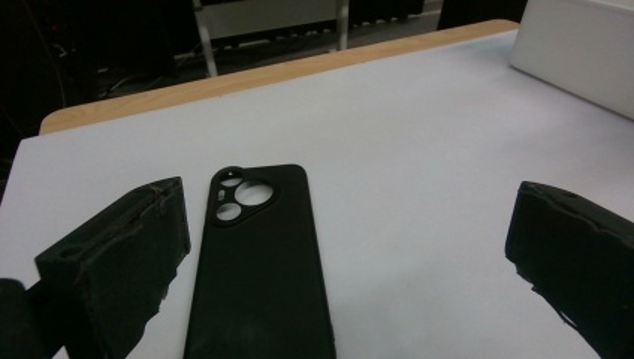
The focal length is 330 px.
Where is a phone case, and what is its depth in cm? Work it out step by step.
Pixel: (257, 262)
Opposite edges: (199, 261), (319, 261)
Size in pixels = 319 - 199 = 120 px
True size ~ 7.6 cm
Distance = focal length * true size / size in pixels = 330 * 7.6 / 120 = 20.9 cm
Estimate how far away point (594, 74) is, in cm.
34.7
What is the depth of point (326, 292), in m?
0.200
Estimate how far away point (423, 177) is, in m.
0.276
